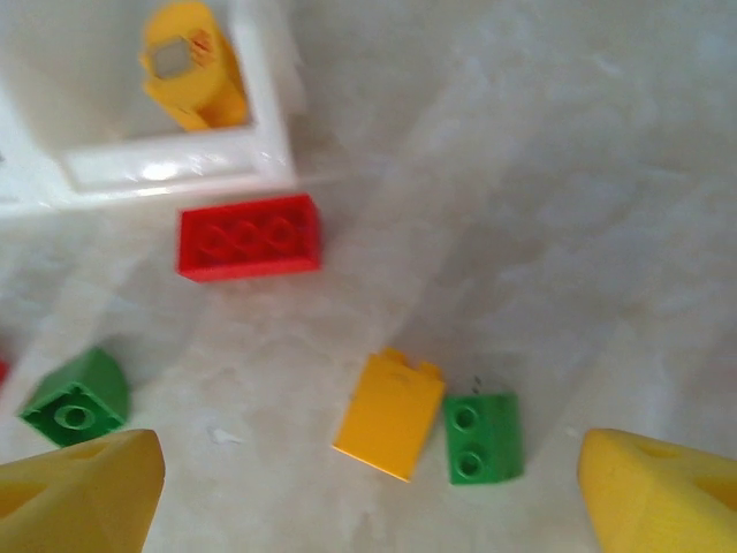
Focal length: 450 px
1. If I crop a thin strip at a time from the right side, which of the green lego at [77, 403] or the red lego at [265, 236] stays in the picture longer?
The green lego.
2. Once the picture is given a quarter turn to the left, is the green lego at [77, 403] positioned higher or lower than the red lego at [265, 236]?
Lower.
